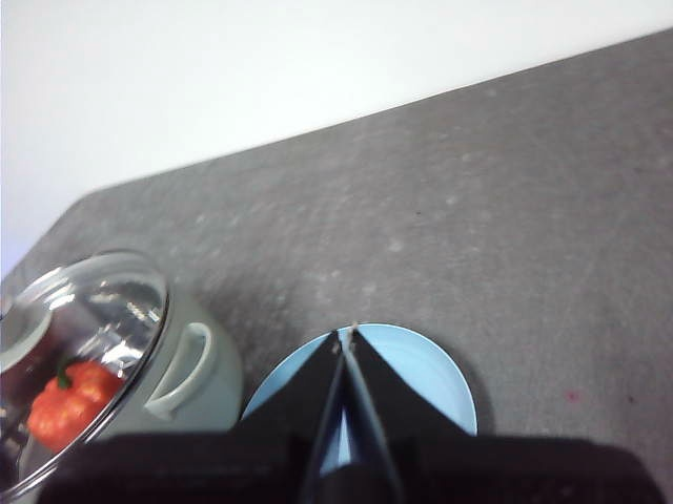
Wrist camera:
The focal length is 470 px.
(1) which one closer to camera, the point at (x=49, y=436) or the point at (x=582, y=195)?
Solution: point at (x=49, y=436)
(2) How far away from the viewer does the plate at (x=422, y=379) sit, in inches? No need to be exact. Digits only.
Solution: 15
(3) What's the depth to the point at (x=635, y=426), in inches? No need to be exact. Digits only.
Solution: 12
(4) I'd like to know the distance between the plate at (x=422, y=379) and the point at (x=153, y=192). I need it in inches. No need to be exact. Digits only.
Solution: 28
(5) Which sits closer to the camera, the point at (x=153, y=192) or the point at (x=326, y=55), in this frame?
Solution: point at (x=326, y=55)
(6) camera to the point at (x=205, y=130) distance pls
I need it in inches. No need to be exact. Digits only.
Solution: 35
(7) How far is the point at (x=393, y=99) from where the picture was taken, in inches? No need to be exact. Digits only.
Solution: 30
